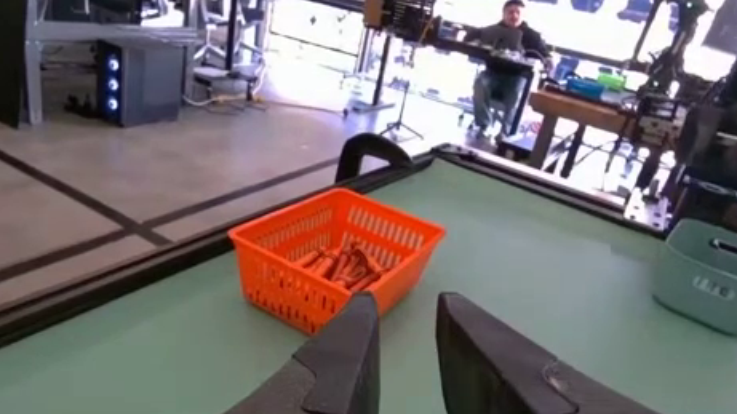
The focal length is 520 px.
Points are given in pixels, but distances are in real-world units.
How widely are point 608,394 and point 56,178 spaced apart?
249.2cm

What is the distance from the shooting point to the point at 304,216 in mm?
482

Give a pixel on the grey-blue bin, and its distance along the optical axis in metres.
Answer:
(715, 275), 0.510 metres

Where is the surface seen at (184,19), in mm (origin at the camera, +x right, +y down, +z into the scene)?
(-1252, -1270, 3538)

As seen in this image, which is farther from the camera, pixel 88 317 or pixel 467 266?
pixel 467 266

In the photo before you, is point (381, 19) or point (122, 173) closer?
point (122, 173)

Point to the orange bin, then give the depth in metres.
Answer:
(291, 282), 0.375 metres

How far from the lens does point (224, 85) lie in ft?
13.087

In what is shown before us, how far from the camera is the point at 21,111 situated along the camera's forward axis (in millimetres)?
2598

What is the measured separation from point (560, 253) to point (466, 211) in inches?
5.18

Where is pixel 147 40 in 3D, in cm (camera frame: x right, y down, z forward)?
(-127.6, -95.9, 299.5)

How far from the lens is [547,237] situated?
671 millimetres

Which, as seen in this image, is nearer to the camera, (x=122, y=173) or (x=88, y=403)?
(x=88, y=403)

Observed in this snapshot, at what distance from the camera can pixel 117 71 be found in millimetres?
2857

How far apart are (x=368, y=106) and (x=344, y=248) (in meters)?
3.470

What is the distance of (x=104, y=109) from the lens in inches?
116.77

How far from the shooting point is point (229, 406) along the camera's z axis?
1.021 feet

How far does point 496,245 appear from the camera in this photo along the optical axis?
24.14 inches

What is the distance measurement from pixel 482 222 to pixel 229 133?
9.024 ft
